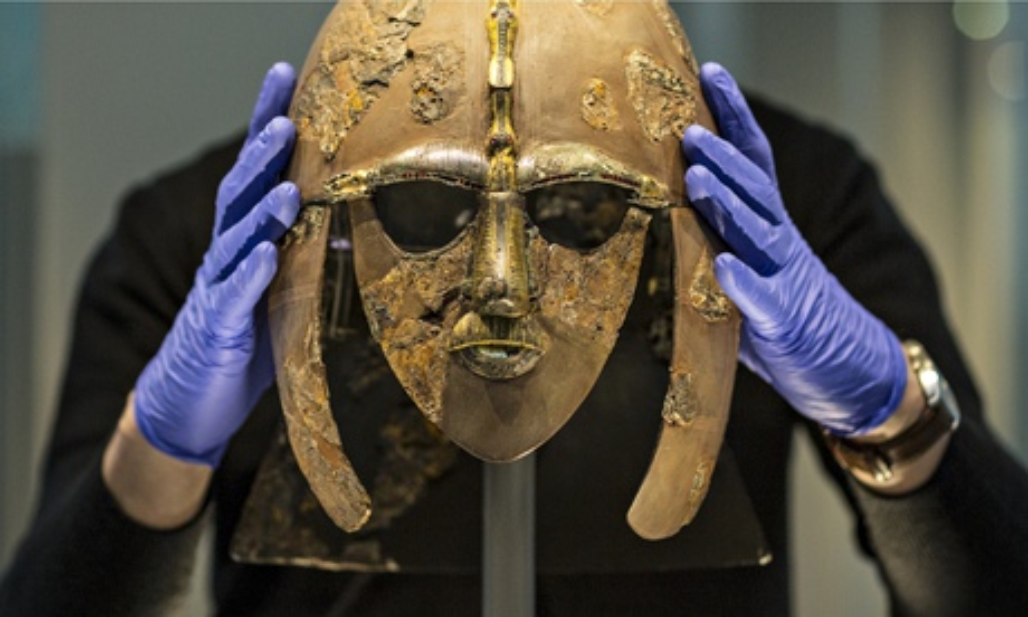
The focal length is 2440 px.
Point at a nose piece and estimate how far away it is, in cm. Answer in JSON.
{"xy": [499, 258], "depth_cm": 107.6}
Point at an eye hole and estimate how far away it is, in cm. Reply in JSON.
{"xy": [577, 213], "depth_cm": 130.8}
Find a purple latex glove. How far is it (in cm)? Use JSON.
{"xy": [229, 300], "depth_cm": 116.4}
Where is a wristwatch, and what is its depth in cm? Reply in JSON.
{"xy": [910, 437], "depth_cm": 127.3}
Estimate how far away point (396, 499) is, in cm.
128.8
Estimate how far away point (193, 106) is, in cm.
174.3
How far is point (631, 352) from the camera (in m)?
1.281
